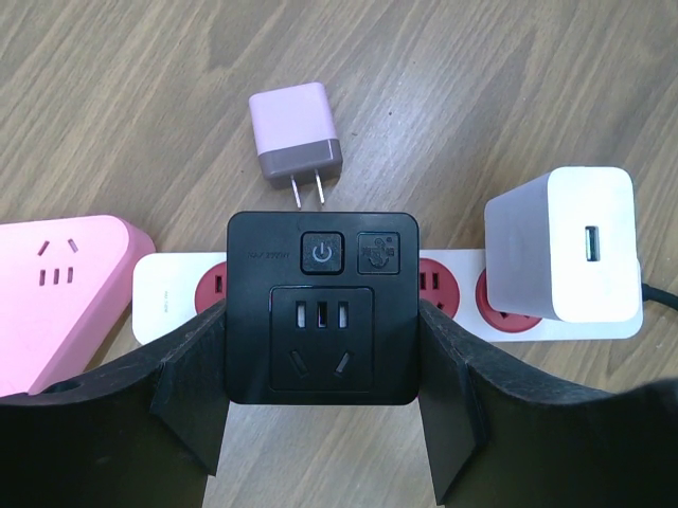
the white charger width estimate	0.060 m
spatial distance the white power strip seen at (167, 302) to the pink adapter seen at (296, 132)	0.101 m
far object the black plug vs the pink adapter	the pink adapter
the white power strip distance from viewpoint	0.191 m
